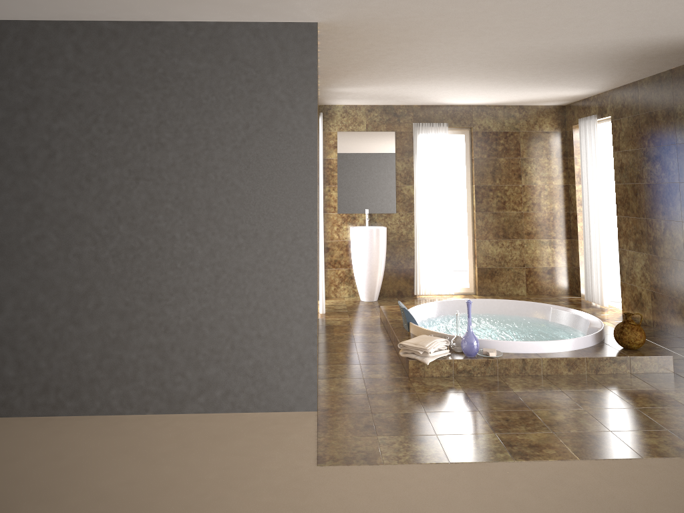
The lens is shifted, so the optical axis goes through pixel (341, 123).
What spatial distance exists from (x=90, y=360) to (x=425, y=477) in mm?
2143

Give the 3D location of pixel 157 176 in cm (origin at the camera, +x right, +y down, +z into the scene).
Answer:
(-120, 34, 374)

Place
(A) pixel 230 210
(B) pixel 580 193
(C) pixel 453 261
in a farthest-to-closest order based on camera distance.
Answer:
(C) pixel 453 261, (B) pixel 580 193, (A) pixel 230 210

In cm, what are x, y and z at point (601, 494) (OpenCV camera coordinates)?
(118, 168, 262)

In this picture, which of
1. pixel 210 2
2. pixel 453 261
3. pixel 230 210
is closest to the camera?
pixel 210 2

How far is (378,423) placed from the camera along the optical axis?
134 inches

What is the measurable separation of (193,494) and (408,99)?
524 centimetres

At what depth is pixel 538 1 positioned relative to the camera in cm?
348

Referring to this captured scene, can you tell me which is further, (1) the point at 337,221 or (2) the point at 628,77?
(1) the point at 337,221

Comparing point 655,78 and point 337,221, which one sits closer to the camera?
point 655,78

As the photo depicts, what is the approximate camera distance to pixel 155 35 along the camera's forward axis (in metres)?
3.84

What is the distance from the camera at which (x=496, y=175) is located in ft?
25.2

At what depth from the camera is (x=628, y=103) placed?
621cm

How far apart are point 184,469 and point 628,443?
2.36m

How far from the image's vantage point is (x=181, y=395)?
3591mm

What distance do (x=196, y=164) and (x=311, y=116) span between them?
81cm

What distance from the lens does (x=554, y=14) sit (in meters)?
3.74

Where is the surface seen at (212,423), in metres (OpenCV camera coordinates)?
(-0.77, 1.78, 3.43)

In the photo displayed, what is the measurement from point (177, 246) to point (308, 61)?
4.82ft

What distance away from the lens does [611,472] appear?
9.25 ft

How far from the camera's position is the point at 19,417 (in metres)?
3.54

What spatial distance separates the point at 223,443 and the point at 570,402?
2.21 metres

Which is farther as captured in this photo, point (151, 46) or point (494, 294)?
point (494, 294)
